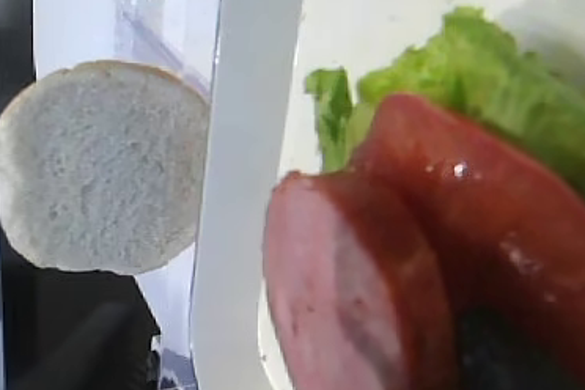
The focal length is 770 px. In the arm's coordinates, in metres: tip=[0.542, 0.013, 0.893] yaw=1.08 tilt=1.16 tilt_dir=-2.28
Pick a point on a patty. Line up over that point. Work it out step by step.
Patty: pixel (359, 342)
Where the gripper would land: (354, 354)
Offset right in the picture ~ 0.002 m
Offset up in the picture ~ 0.003 m
Picture right, in the arm's axes = (cos(yaw), sin(yaw)) = (cos(1.08), sin(1.08)) = (0.471, 0.882)
Picture up, in the arm's axes = (-sin(yaw), cos(yaw)) = (-0.882, 0.471)
Move = offset right * picture right + offset up * picture up = 0.002 * (0.471, 0.882) + 0.003 * (-0.882, 0.471) = (-0.002, 0.003) m
New position = tip + move = (0.542, 0.013) + (-0.002, 0.003) = (0.540, 0.016) m
Length of the move = sqrt((-0.002)**2 + 0.003**2) = 0.004 m
Lined up before the move (within 0.02 m)? 0.004 < 0.02, so yes
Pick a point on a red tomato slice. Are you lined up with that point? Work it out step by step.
Red tomato slice: pixel (510, 224)
Where the gripper would land: (354, 354)
Offset right in the picture ~ 0.008 m
Offset up in the picture ~ 0.021 m
Picture right, in the arm's axes = (cos(yaw), sin(yaw)) = (cos(1.08), sin(1.08)) = (0.471, 0.882)
Picture up, in the arm's axes = (-sin(yaw), cos(yaw)) = (-0.882, 0.471)
Move = offset right * picture right + offset up * picture up = 0.008 * (0.471, 0.882) + 0.021 * (-0.882, 0.471) = (-0.015, 0.017) m
New position = tip + move = (0.542, 0.013) + (-0.015, 0.017) = (0.527, 0.030) m
Length of the move = sqrt((-0.015)**2 + 0.017**2) = 0.023 m
Lined up (within 0.02 m)? 0.023 >= 0.02, so no
